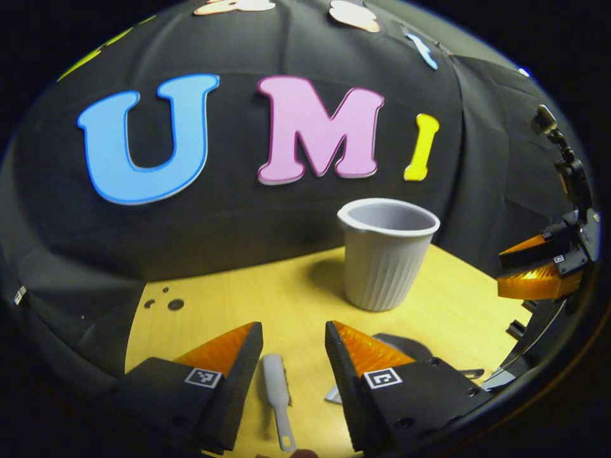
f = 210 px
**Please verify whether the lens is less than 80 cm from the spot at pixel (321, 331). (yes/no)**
yes

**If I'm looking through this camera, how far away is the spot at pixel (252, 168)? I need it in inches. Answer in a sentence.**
The spot at pixel (252, 168) has a depth from the camera of 16.6 in.

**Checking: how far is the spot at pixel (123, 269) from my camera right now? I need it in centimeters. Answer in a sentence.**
The estimated depth of the spot at pixel (123, 269) from the camera is 39.3 cm.

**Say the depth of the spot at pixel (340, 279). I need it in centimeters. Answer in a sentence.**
In camera coordinates, the spot at pixel (340, 279) has a depth of 60.2 cm.

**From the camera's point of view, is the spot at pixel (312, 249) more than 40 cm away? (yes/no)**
yes

